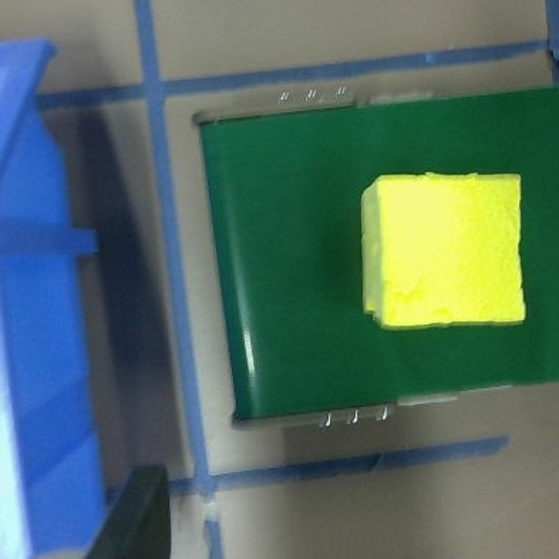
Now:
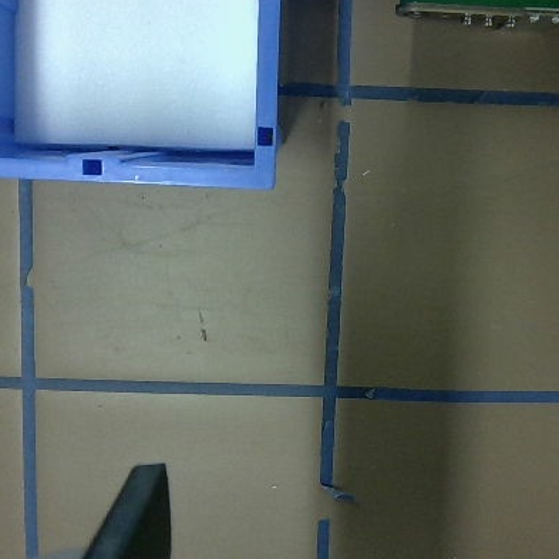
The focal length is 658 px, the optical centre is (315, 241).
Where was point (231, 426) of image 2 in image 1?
out of view
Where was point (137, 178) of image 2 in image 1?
out of view
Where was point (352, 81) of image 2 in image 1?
[211, 471]
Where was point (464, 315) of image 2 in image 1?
out of view
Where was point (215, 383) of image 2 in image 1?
out of view
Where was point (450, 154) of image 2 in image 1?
[353, 538]
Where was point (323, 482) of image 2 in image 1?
out of view
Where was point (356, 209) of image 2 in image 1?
out of view
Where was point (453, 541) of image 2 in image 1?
out of view
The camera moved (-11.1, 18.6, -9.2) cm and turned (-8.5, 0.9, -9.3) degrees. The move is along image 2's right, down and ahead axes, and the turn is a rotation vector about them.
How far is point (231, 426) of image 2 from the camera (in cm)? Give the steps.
Match in image 1: out of view, so can't triangulate
Depth: about 54.0 cm
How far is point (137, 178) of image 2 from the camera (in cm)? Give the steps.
Match in image 1: out of view, so can't triangulate
Depth: about 36.5 cm
